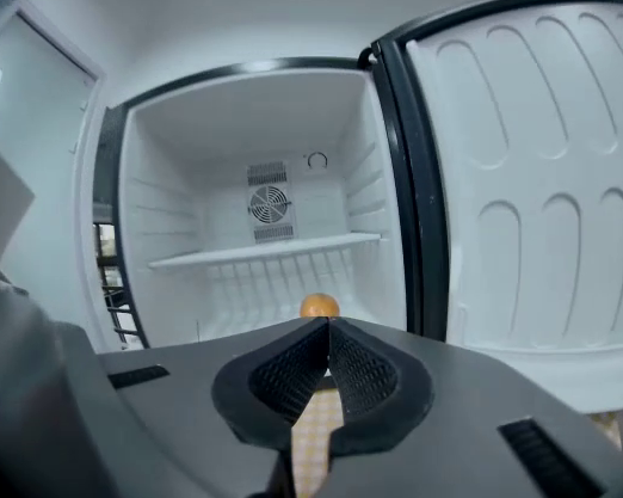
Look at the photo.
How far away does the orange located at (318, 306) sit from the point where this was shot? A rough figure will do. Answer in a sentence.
Relative to the camera, the orange located at (318, 306) sits at a depth of 29 cm.
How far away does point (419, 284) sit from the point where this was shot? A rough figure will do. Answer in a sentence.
Relative to the camera, point (419, 284) sits at a depth of 18 cm.
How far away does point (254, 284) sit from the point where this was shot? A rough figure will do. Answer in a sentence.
Relative to the camera, point (254, 284) sits at a depth of 42 cm.
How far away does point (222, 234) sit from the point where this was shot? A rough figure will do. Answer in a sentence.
Relative to the camera, point (222, 234) sits at a depth of 40 cm.
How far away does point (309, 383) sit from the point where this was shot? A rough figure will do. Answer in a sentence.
Relative to the camera, point (309, 383) sits at a depth of 9 cm.
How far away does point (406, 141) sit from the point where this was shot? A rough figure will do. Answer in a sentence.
Relative to the camera, point (406, 141) sits at a depth of 15 cm.
